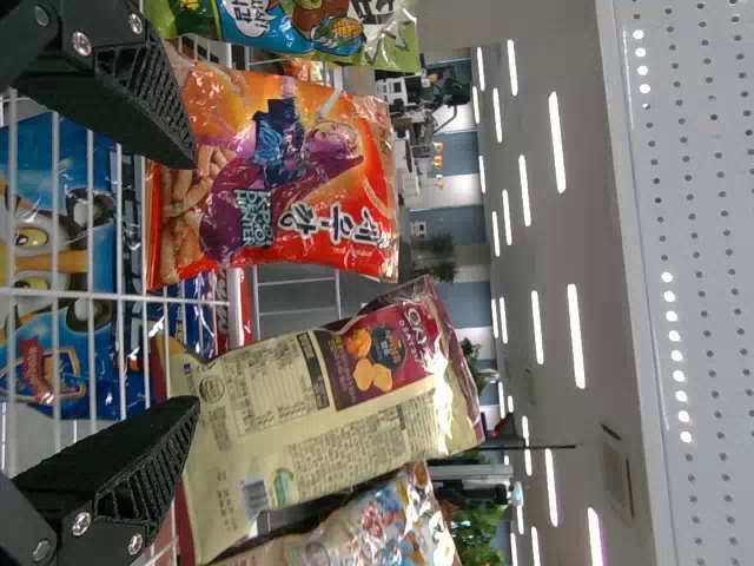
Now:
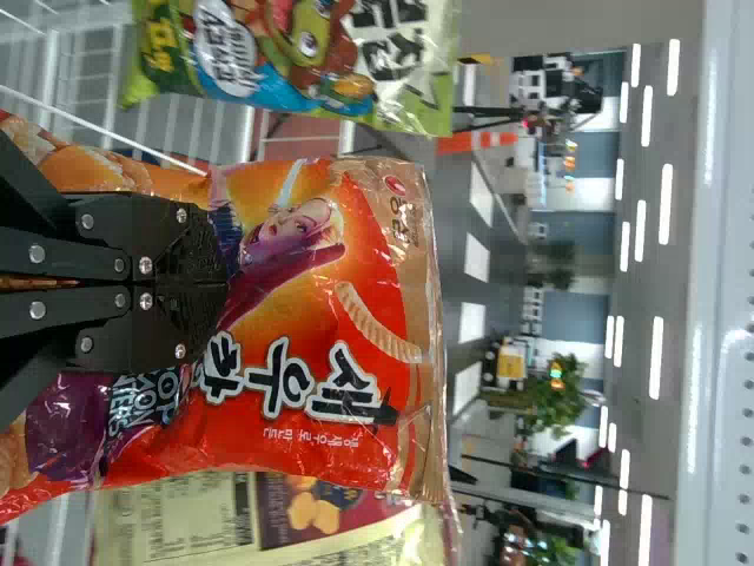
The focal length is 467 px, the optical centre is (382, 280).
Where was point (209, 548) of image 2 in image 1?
[294, 416]
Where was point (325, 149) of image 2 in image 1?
hidden
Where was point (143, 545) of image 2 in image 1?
[236, 423]
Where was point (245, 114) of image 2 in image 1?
hidden
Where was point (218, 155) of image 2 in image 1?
hidden
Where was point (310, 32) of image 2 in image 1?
out of view
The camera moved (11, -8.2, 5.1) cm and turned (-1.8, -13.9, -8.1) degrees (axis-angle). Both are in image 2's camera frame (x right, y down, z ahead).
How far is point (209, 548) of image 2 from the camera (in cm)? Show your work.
Match in image 1: (294, 416)
Lens distortion: small
With the camera's turn undone = (294, 416) rotated by (1.8, 13.9, 8.1) degrees = (392, 392)
Disparity in x = 392 - 209 = 183 px
Pixels from centre = 392 - 382 = 10 px
Depth = (focal length * move right - pixels from centre * move ahead) / disparity = (467 * 11 - 10 * 5.1) / 183 = (5137 - 51) / 183 = 5086 / 183 = 27.8 cm
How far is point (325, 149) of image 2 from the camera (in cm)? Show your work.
Match in image 1: hidden, so can't triangulate
Estimated depth: about 38.1 cm
